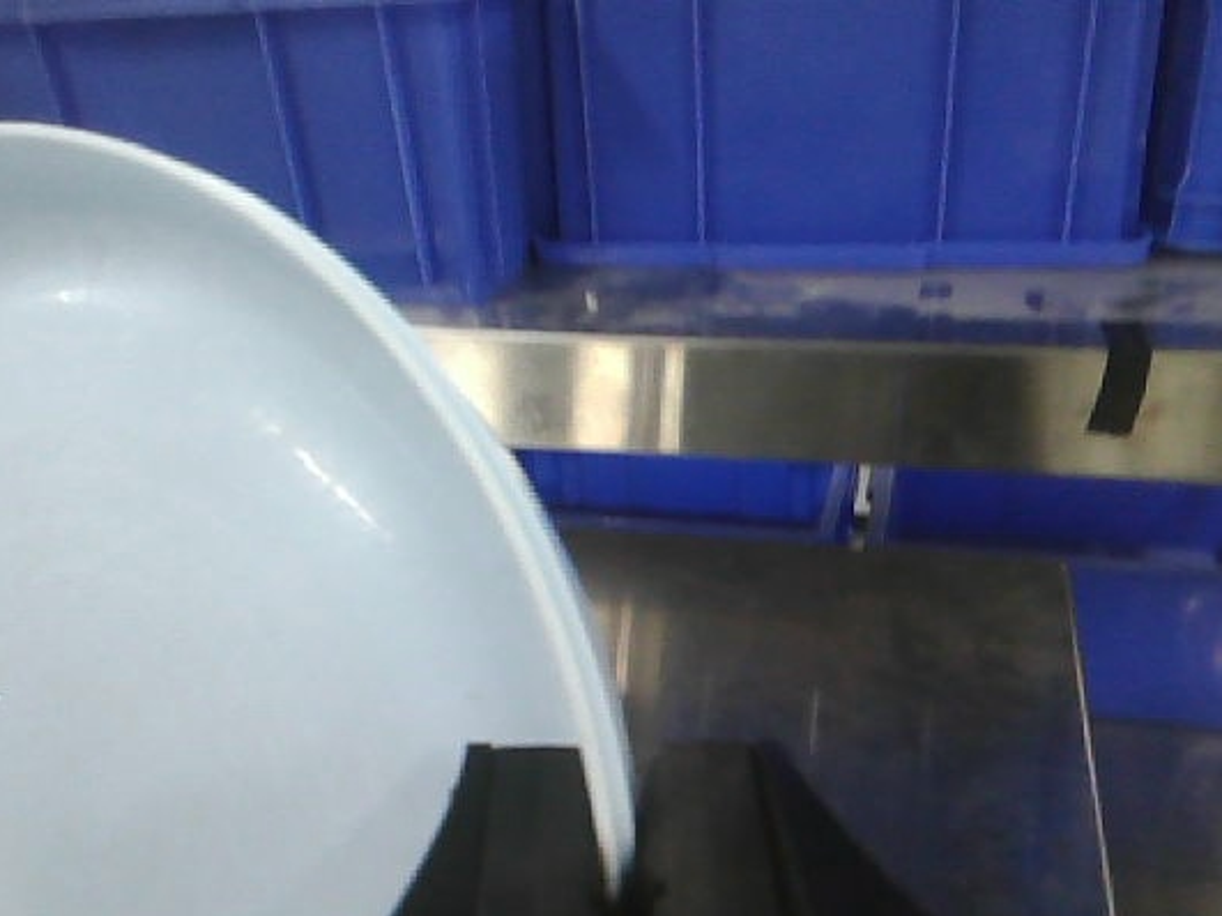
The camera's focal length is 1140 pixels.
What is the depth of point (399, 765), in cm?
14.9
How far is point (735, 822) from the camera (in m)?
0.100
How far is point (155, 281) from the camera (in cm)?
15.1
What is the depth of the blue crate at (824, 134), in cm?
61.9
